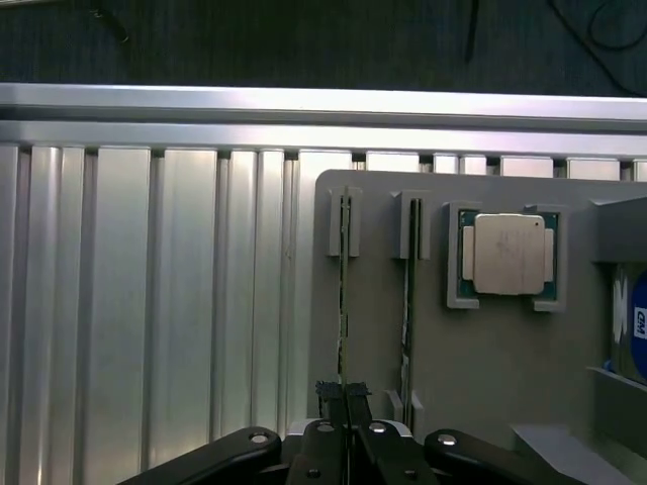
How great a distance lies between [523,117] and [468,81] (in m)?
0.977

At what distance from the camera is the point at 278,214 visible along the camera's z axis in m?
0.234

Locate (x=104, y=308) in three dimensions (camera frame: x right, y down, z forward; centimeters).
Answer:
(-12.8, 3.6, 23.2)

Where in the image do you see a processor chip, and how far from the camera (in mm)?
(504, 254), 212 mm

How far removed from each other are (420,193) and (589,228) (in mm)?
108

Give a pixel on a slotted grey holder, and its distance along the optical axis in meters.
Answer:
(374, 332), 0.223 meters

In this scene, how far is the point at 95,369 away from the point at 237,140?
158 millimetres

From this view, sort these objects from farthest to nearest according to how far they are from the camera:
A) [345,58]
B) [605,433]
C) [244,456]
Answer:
[345,58] → [605,433] → [244,456]

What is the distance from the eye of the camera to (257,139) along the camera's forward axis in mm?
235

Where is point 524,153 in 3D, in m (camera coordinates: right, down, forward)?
(0.120, -0.056, 0.235)

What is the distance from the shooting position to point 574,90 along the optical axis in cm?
109.7

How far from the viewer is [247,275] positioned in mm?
233

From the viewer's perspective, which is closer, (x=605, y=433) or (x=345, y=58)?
(x=605, y=433)

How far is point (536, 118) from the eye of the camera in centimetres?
23.6

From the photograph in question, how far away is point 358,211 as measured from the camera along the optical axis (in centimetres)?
20.5

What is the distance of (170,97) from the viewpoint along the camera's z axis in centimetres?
23.5

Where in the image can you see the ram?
[344, 294]

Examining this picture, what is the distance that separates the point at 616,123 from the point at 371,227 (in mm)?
162

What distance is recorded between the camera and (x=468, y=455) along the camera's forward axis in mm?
94

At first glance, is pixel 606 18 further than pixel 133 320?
Yes
